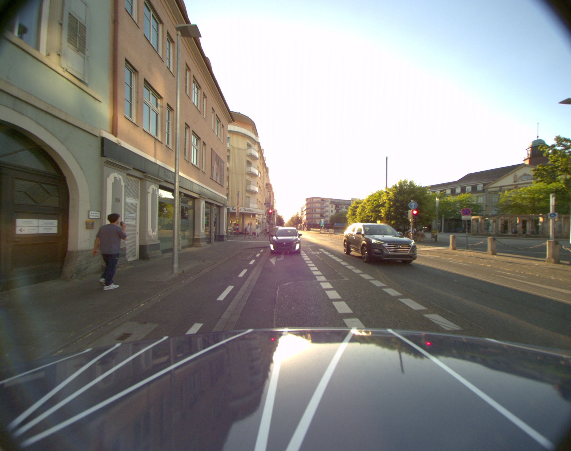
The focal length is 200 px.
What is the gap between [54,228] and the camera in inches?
189

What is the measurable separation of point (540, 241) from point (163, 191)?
41070 mm

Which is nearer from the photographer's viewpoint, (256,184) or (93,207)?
(93,207)

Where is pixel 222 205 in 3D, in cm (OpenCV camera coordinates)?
(-542, -189, 1685)

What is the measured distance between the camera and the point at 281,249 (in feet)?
35.9

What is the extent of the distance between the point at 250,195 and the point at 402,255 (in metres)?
31.2

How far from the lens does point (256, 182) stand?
3680 centimetres

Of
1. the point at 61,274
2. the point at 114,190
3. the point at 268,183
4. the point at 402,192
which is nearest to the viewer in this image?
the point at 61,274

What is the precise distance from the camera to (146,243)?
298 inches

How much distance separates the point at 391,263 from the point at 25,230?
1124 centimetres

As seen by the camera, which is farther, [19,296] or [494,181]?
[494,181]

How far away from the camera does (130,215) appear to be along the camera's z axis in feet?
23.2

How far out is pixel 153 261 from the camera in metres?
7.72

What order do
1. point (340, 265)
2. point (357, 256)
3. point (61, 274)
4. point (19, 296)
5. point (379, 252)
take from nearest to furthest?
point (19, 296)
point (61, 274)
point (379, 252)
point (340, 265)
point (357, 256)

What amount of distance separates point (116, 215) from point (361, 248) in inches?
350

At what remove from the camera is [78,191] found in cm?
508

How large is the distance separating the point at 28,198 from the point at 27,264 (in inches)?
78.0

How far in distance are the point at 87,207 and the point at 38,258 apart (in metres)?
1.50

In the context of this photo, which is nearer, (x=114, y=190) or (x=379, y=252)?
(x=114, y=190)

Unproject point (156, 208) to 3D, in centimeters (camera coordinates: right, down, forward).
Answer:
(-524, -76, 805)

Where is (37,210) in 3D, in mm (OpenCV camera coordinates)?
(-6388, -441, 5147)

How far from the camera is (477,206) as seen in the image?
66758mm

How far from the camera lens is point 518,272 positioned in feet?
27.2
